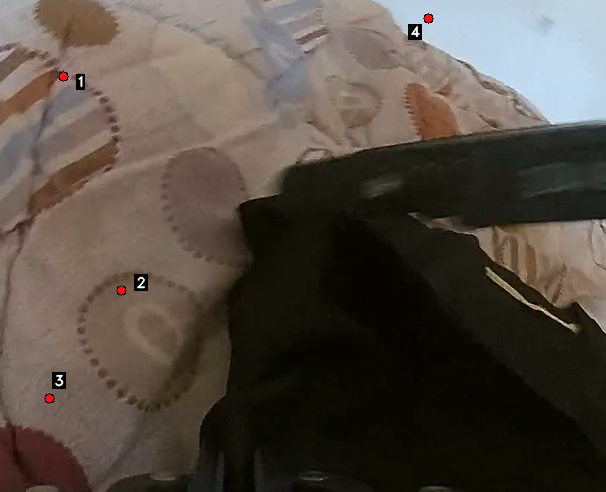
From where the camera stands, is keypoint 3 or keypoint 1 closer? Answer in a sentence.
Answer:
I'd say keypoint 3.
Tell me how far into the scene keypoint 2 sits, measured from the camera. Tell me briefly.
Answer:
17.6 centimeters or so.
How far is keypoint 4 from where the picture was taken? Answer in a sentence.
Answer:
I'd say 125.2 centimeters.
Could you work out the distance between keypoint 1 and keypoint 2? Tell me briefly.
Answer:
8.7 centimeters
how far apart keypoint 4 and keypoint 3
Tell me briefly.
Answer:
Somewhere around 130.8 centimeters.
